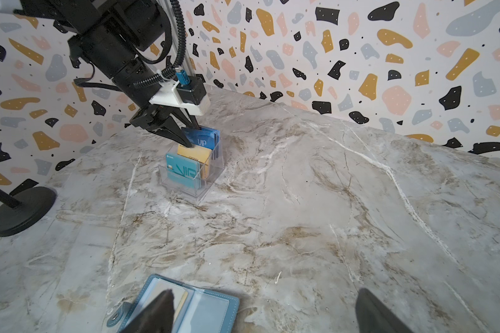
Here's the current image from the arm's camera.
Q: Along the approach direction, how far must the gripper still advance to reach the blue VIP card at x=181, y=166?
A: 32.5 centimeters
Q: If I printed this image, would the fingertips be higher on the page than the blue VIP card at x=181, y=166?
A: No
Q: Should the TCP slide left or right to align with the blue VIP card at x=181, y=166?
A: Left
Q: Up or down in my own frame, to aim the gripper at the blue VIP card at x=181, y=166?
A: Down
